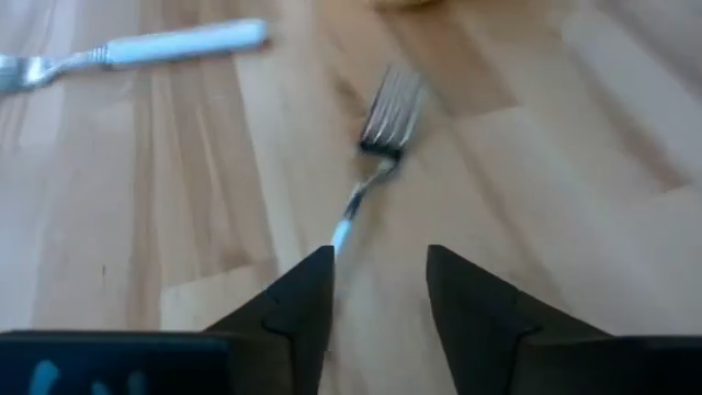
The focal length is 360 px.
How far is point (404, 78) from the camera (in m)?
0.184
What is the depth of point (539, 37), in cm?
20.1
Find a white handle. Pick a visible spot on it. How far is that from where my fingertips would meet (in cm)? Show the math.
Where the fingertips would meet: pixel (386, 262), depth ≈ 11.0 cm
White handle: pixel (239, 34), depth ≈ 19.7 cm
Ahead = object depth - fingertip depth = 19.7 - 11.0 = 8.7 cm
Right of the fingertips ≈ -7.3 cm
Down from the fingertips ≈ -11.1 cm
Distance = sqrt(ahead^2 + right^2 + down^2) = sqrt(8.7^2 + (-7.3)^2 + (-11.1)^2) = 15.9 cm
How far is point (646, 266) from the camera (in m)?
0.133
